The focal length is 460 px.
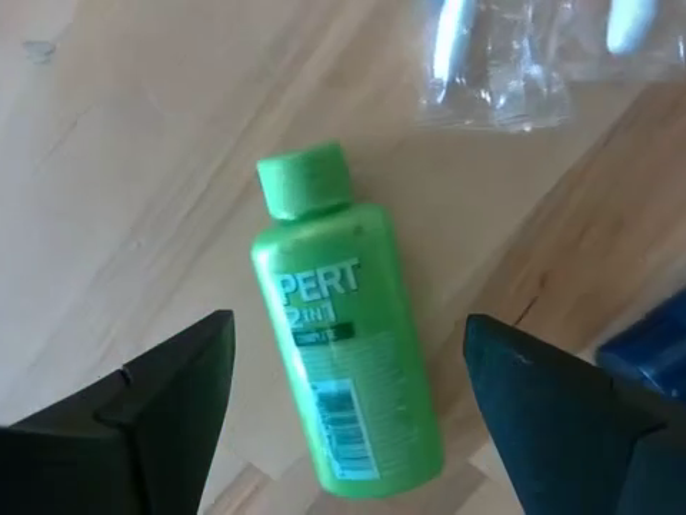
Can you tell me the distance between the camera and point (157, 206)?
0.13 meters

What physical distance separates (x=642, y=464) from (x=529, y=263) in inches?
3.38

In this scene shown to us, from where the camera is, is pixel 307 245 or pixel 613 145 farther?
pixel 613 145

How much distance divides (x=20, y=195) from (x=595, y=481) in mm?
151

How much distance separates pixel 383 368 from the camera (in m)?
0.12

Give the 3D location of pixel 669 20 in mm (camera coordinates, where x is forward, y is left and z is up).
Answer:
(129, -86, 62)

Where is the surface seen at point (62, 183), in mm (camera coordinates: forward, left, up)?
(127, 81, 21)

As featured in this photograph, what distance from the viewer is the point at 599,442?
0.07 m

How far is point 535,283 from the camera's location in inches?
5.58

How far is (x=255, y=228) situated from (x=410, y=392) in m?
0.06

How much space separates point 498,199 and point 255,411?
0.10m

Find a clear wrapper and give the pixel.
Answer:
(520, 57)

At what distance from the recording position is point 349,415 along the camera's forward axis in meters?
0.12

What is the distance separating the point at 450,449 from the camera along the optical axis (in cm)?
15.2

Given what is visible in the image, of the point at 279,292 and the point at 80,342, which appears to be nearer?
the point at 279,292

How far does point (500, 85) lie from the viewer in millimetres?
128

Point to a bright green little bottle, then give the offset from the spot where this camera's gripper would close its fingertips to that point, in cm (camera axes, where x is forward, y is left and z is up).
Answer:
[340, 344], offset (0.4, 0.3, -0.1)

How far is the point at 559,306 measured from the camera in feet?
0.47

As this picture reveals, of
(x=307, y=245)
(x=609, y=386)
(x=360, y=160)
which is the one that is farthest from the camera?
(x=360, y=160)
